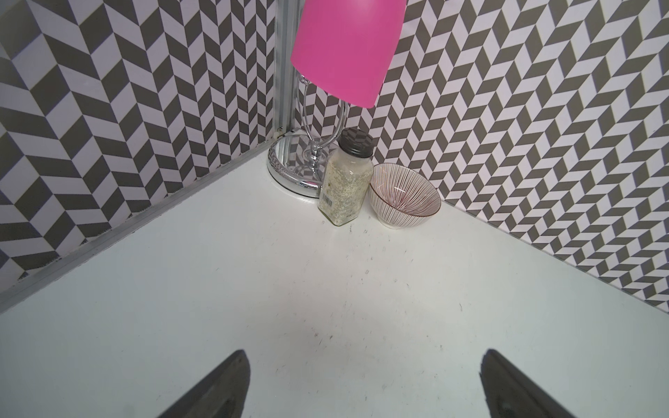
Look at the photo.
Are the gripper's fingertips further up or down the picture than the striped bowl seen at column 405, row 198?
Down.
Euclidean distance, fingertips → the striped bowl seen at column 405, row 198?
0.325 m.
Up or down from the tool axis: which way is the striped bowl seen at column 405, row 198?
Down.
